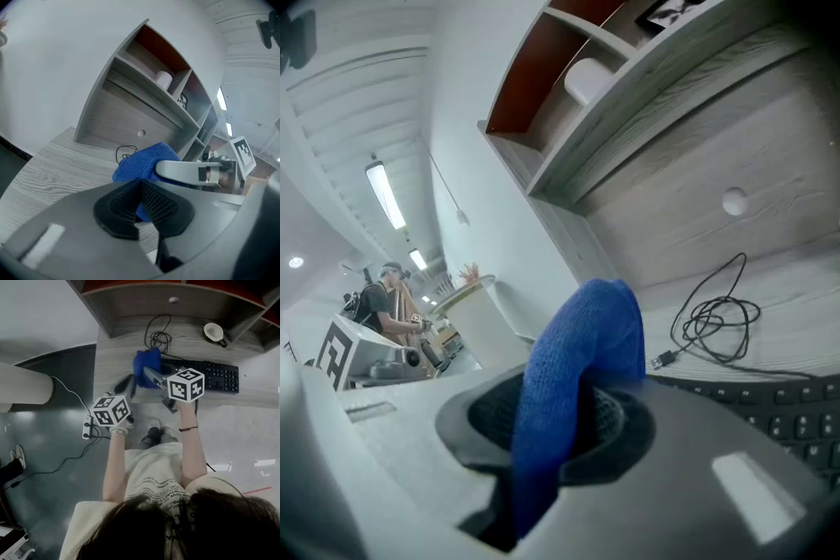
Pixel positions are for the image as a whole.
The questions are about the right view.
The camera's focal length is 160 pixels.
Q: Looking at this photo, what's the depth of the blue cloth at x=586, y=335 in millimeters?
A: Around 84 mm.
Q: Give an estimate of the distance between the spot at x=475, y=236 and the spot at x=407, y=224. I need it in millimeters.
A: Around 2287 mm.
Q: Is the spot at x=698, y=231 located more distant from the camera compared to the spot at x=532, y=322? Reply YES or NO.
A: NO.
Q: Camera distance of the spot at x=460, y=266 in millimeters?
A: Around 2360 mm.
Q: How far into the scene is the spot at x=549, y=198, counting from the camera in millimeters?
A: Around 368 mm.
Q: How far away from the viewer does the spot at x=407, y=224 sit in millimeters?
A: Around 2159 mm.
